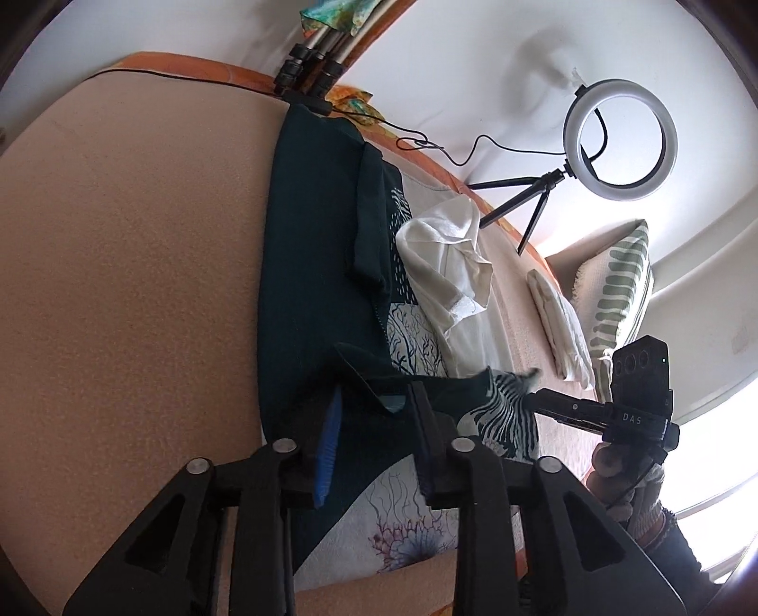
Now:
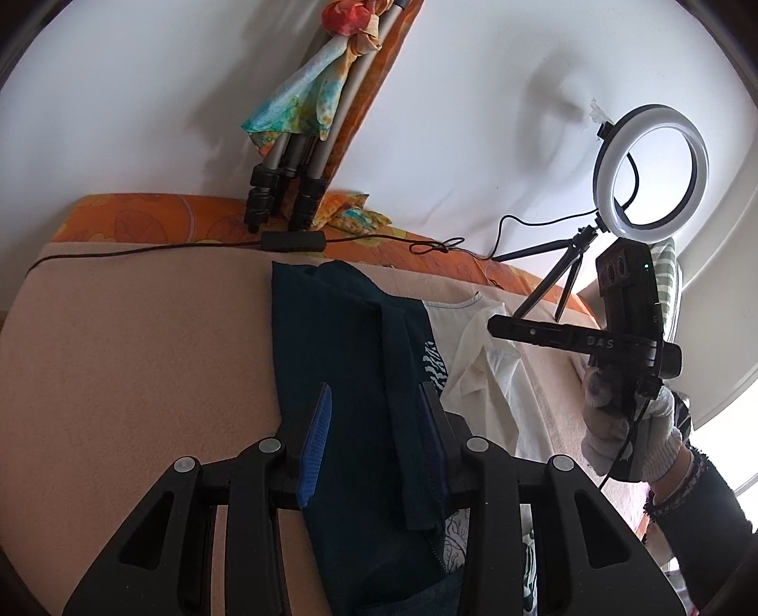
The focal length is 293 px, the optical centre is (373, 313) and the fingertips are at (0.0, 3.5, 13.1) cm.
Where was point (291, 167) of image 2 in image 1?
[322, 51]
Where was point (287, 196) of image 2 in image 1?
[309, 78]
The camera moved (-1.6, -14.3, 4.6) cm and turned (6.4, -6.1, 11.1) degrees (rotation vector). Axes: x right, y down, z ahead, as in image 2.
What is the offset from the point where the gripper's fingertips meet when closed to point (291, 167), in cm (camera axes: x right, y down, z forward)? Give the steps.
Match in image 1: (322, 51)
Lens distortion: too large to triangulate
Estimated depth: about 25.0 cm
Right of the camera: about -7.9 cm
Down from the camera: about -14.2 cm
From the fingertips = (right, down, depth) - fingertips = (-7.9, -14.2, 25.0) - (0.0, 3.5, 13.1) = (-7.9, -17.7, 11.9) cm
Would closing now pinch that exact spot? no
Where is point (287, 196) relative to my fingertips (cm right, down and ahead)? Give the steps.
Match in image 1: (309, 78)
Lens distortion: too large to triangulate
Estimated depth: about 28.3 cm
Right of the camera: about -9.1 cm
Down from the camera: about -12.5 cm
From the fingertips = (right, down, depth) - fingertips = (-9.1, -12.5, 28.3) - (0.0, 3.5, 13.1) = (-9.1, -16.0, 15.2) cm
Would closing now pinch that exact spot? no
